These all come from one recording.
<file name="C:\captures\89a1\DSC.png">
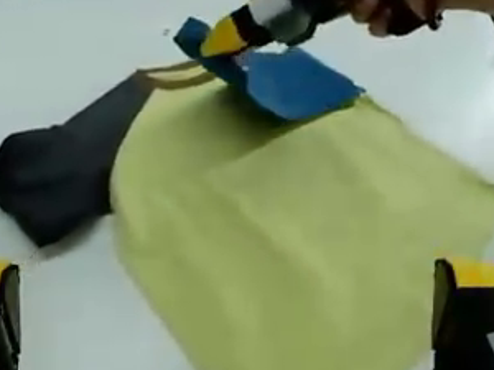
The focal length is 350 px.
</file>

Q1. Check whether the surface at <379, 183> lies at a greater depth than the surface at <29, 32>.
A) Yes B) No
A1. B

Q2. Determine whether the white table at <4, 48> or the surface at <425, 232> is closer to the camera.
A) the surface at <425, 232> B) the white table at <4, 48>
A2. A

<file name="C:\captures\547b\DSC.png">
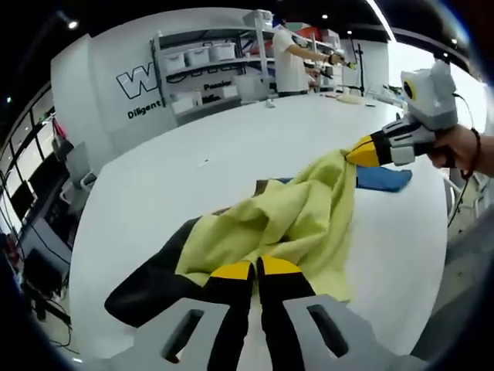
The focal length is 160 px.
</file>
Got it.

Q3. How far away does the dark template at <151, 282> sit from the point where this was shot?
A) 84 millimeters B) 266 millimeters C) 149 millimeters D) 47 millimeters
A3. C

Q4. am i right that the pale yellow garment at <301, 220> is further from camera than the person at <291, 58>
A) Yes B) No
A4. B

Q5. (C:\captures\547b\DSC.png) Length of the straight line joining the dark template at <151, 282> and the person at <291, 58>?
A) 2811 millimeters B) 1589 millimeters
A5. B

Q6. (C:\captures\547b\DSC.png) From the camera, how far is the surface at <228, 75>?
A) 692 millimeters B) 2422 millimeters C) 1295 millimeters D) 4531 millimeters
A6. B

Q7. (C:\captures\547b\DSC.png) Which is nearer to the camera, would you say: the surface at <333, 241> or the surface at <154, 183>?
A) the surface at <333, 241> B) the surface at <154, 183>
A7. A

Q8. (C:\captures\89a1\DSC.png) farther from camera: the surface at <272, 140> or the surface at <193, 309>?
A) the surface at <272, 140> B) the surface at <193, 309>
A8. A

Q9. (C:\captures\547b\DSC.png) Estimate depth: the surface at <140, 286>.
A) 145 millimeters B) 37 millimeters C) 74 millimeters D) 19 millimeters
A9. A

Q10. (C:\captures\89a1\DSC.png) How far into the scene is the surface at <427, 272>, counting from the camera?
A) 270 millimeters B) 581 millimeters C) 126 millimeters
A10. A

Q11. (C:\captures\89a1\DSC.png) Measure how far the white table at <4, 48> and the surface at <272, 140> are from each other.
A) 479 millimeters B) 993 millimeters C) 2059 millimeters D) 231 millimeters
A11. A

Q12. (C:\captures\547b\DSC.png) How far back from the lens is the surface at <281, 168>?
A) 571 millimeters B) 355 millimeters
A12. B

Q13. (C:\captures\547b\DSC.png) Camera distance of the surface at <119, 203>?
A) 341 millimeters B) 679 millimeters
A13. A

